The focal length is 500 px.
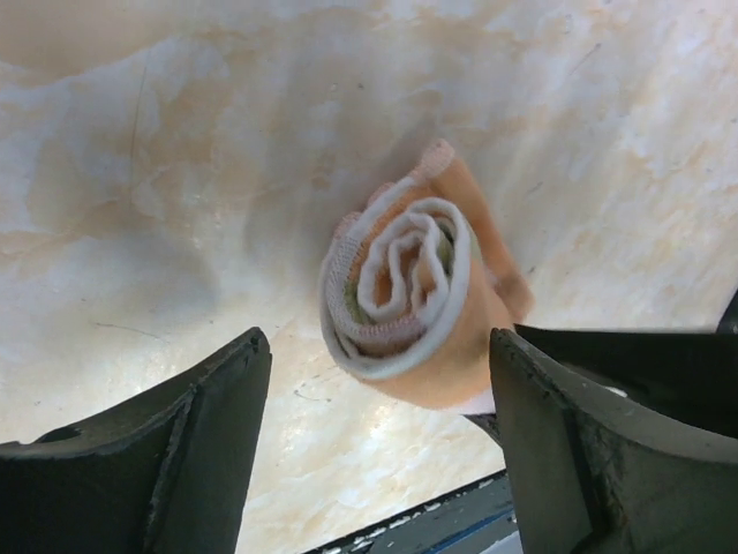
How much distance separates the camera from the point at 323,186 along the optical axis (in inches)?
6.22

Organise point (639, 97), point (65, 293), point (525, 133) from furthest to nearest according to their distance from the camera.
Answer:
point (639, 97)
point (525, 133)
point (65, 293)

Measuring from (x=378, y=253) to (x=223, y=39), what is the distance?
7.1 centimetres

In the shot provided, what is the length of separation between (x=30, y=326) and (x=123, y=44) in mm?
74

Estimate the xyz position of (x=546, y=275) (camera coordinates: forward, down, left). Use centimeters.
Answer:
(27.7, -0.1, -9.9)

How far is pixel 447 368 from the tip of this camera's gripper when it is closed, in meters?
0.023

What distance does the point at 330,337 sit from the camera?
0.155 metres

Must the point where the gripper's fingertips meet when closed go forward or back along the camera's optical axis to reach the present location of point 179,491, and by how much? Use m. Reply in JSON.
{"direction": "back", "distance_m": 0.066}

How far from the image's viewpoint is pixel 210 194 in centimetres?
13.8

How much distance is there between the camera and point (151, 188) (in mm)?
128

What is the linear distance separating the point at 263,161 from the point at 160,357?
0.069 meters

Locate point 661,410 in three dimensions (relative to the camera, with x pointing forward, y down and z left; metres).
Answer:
(0.147, 0.040, -0.088)

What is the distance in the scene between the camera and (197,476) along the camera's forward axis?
91mm

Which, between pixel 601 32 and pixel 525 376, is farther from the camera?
pixel 601 32

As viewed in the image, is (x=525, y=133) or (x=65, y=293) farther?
(x=525, y=133)

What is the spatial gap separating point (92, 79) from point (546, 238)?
212 millimetres

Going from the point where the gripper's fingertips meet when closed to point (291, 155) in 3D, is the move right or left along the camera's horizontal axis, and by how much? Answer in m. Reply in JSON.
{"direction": "left", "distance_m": 0.026}

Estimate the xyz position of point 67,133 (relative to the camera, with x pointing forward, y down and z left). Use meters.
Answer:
(0.111, -0.032, 0.067)

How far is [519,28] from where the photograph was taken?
0.562ft

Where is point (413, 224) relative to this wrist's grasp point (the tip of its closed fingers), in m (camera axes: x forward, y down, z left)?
(0.003, -0.035, -0.011)

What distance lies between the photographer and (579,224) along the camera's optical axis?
26.9 centimetres

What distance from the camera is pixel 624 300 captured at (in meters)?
0.372

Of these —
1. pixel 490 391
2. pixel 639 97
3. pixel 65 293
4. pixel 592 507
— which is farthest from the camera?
pixel 639 97

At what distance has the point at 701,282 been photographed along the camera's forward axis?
474mm

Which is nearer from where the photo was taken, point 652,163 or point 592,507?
point 592,507

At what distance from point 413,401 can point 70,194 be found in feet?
0.372

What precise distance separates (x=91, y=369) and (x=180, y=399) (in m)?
0.070
